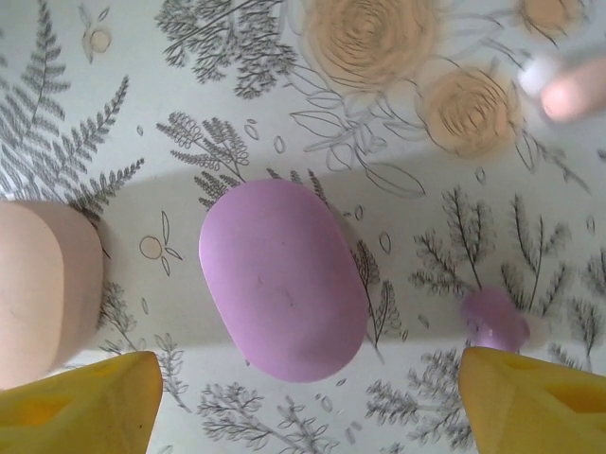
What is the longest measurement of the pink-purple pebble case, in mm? about 59 mm
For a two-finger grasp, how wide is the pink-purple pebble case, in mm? about 41 mm
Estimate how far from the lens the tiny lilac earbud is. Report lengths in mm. about 108 mm
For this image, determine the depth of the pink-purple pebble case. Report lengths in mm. about 100 mm
